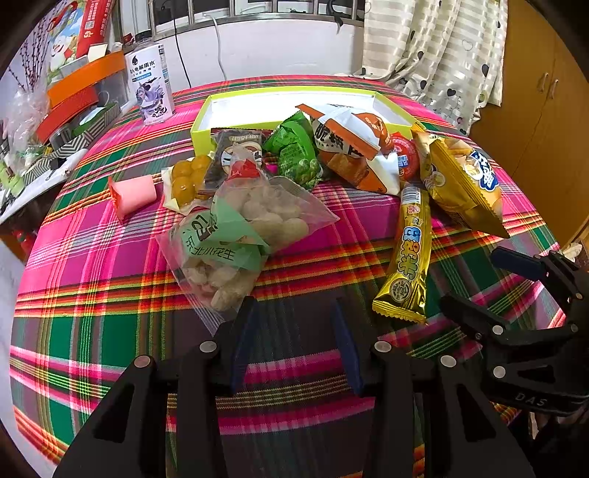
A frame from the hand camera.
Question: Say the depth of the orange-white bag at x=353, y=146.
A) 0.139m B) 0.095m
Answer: A)

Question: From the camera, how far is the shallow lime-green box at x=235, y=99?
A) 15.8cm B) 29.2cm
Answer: B)

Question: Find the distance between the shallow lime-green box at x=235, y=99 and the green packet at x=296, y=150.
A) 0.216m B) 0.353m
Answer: A)

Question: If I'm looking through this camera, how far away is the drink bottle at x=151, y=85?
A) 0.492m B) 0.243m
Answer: B)

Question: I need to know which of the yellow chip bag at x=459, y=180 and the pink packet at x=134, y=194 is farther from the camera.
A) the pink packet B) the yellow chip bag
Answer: A)

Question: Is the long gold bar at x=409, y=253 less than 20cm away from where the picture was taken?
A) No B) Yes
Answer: B)

